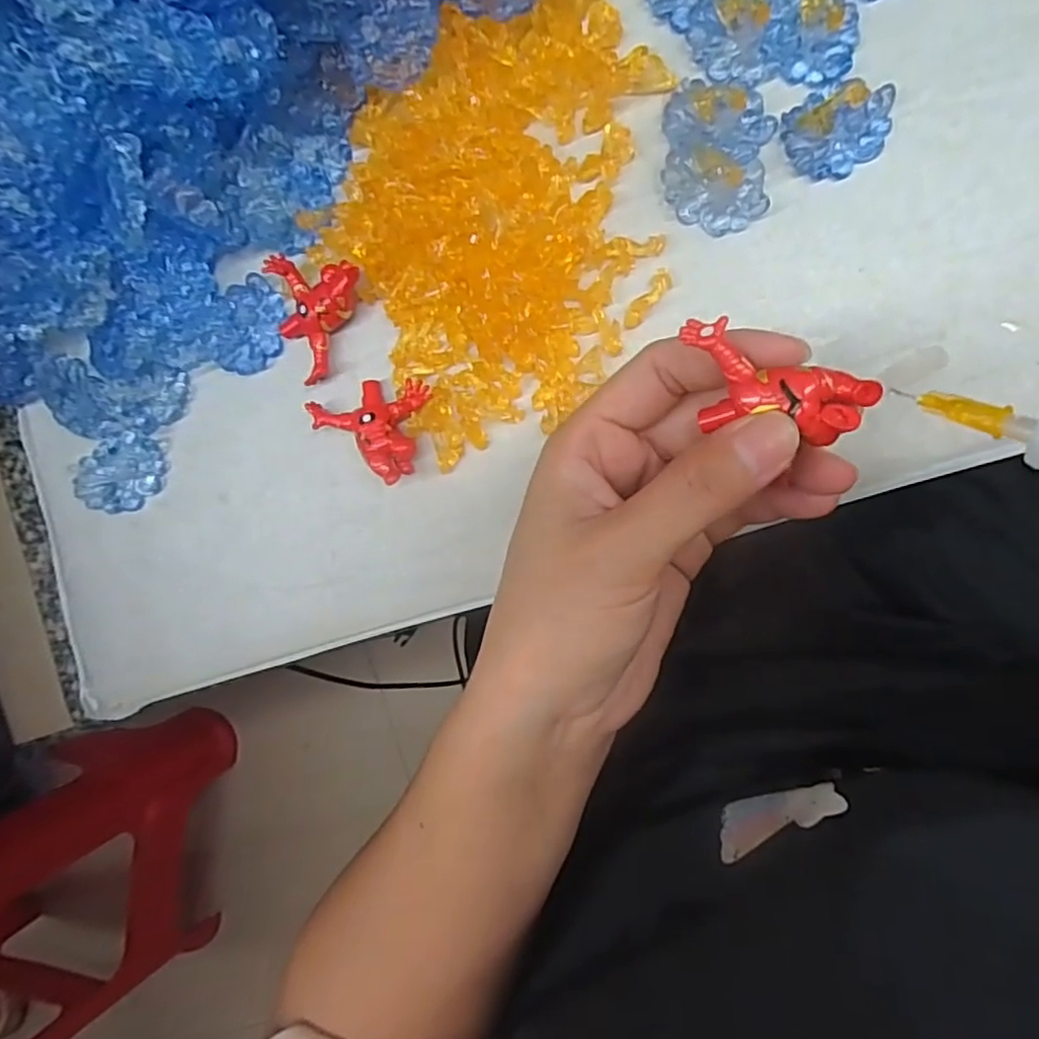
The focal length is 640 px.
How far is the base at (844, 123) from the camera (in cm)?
21.8
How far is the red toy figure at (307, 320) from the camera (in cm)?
24.5
